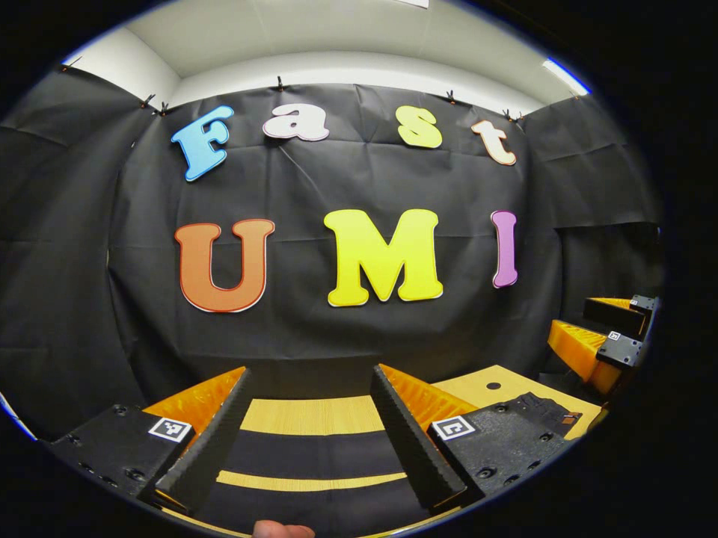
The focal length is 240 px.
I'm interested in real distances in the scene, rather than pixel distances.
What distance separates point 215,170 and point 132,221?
0.335 m

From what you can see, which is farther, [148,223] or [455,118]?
[455,118]

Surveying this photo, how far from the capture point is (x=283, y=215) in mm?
633

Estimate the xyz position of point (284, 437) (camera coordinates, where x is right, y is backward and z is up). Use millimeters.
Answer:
(-138, -372, -410)

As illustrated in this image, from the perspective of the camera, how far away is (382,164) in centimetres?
69.2

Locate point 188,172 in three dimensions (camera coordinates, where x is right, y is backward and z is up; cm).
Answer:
(-52.5, -56.5, 36.6)

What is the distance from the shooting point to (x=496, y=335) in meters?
0.745

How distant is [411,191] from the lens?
69.8cm

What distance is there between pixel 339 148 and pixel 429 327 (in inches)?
26.82

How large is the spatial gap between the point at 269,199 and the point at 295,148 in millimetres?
214

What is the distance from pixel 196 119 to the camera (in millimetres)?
568

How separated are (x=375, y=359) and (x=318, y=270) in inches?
13.19

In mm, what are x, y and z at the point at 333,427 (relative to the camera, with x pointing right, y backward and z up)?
(-39, -439, -413)

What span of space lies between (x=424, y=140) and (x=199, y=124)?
2.633 ft

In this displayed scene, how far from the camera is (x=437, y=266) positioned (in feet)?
2.291

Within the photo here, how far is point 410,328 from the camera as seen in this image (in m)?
0.658

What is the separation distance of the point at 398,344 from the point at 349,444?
1.160 ft

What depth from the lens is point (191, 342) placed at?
0.543 m

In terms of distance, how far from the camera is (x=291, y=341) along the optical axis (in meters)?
0.603
